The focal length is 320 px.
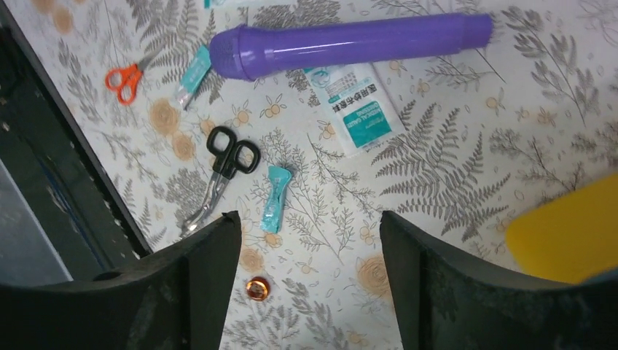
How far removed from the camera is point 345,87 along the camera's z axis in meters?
0.291

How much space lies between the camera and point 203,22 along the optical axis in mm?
323

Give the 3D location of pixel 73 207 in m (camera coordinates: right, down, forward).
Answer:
(-0.313, 0.038, 0.410)

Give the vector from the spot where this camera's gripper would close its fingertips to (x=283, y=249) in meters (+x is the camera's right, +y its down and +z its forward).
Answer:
(-0.030, 0.057, 0.190)

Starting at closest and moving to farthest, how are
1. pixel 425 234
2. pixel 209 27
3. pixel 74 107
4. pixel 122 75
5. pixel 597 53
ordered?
pixel 425 234, pixel 597 53, pixel 209 27, pixel 122 75, pixel 74 107

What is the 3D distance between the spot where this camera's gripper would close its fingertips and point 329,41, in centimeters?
17.3

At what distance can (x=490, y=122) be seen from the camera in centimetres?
26.7

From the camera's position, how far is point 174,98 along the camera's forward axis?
13.53 inches

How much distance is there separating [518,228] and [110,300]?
0.291m

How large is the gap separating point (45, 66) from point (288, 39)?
33.6cm

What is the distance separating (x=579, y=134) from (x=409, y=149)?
13.1 cm

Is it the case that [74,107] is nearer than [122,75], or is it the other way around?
[122,75]

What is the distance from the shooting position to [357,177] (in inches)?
12.04

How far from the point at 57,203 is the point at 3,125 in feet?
0.416

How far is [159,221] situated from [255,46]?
23.9cm

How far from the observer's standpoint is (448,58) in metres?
0.269

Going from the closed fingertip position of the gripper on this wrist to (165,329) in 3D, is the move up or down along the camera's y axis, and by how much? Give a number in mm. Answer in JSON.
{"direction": "down", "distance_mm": 17}

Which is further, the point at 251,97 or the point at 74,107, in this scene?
the point at 74,107

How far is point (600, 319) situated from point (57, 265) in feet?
1.851

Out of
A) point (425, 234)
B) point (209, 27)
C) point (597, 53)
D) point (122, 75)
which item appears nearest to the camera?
point (425, 234)

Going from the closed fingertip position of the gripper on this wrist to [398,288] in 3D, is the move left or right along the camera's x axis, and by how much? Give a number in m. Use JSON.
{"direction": "right", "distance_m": 0.033}

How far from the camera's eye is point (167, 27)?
1.100 feet

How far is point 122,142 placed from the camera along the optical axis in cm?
37.5

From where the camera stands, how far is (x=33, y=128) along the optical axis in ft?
1.331

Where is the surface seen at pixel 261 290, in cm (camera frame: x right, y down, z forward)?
(-5.5, 12.3, 34.6)

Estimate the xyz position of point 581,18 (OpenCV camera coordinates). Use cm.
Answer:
(20.7, -12.3, 24.0)
